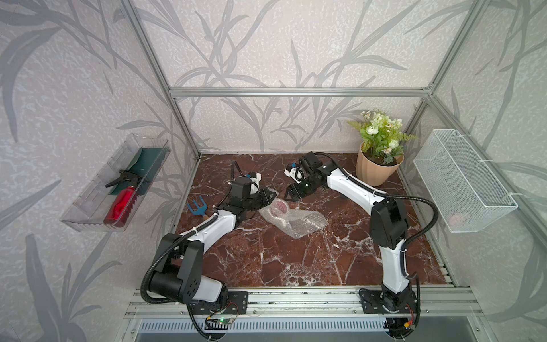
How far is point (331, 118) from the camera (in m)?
1.097
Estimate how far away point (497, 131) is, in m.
0.681
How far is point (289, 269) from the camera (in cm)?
82.6
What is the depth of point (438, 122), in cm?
94.7
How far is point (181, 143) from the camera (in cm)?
111.9
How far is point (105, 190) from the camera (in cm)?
64.2
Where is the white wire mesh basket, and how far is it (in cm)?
(473, 199), 62.4 cm
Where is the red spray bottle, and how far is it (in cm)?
(124, 200), 60.9 cm
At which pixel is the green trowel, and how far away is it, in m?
(144, 167), 0.737 m
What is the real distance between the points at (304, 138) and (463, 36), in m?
0.761
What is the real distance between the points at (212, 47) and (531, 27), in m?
1.019
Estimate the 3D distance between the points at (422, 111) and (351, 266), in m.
0.798
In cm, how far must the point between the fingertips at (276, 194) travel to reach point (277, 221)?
11.4
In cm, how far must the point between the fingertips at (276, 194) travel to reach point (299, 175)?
13.1
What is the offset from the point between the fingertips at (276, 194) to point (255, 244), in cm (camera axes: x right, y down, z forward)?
-9.0, 21.2, 1.1
